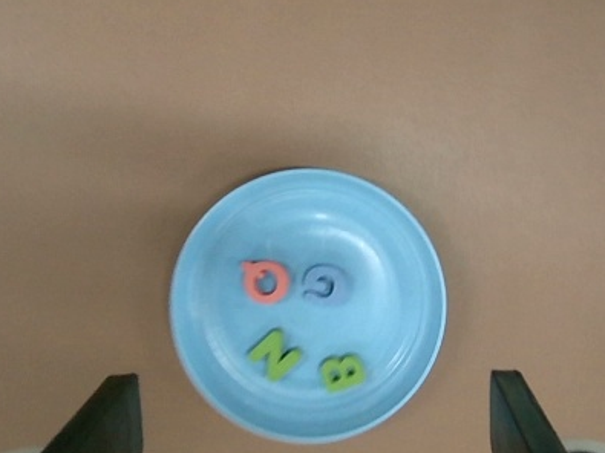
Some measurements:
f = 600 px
Is the blue plate at pixel (x=213, y=254) at a distance of less than 0.2 meters from the tips of the gripper fingers? Write 1 for yes and 0 for no. Answer: 0
